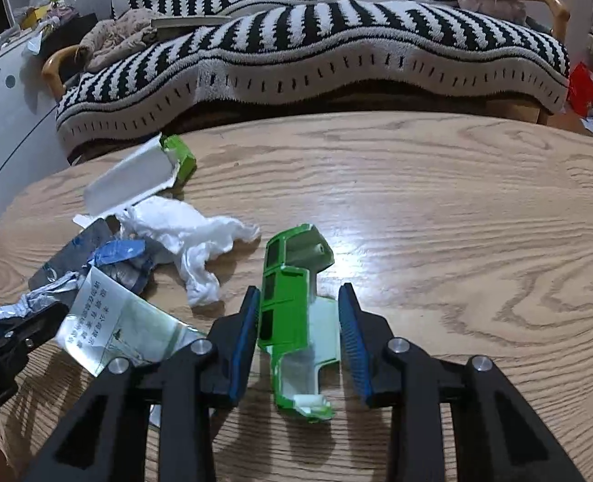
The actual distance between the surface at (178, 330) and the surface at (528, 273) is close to 8.1 inches.
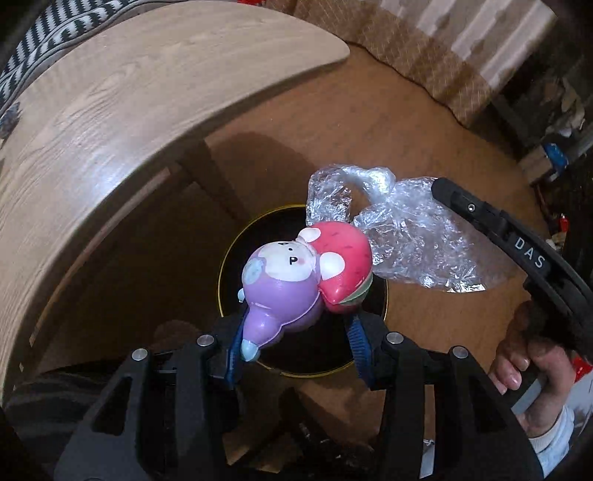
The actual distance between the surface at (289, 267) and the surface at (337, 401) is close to 30.5 inches.
